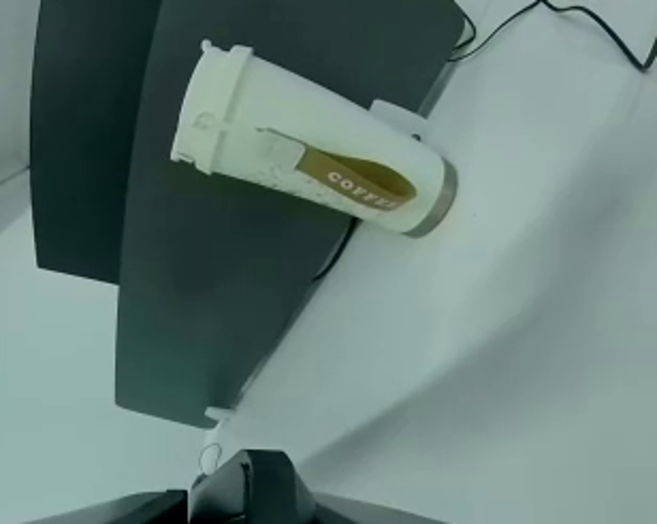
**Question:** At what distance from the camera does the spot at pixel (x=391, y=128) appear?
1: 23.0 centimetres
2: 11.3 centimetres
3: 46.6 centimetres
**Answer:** 1: 23.0 centimetres

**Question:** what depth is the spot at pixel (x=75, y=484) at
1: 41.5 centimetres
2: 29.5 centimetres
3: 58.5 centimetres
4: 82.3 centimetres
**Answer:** 4: 82.3 centimetres

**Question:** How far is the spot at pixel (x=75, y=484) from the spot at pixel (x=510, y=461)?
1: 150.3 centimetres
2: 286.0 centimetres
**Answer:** 1: 150.3 centimetres

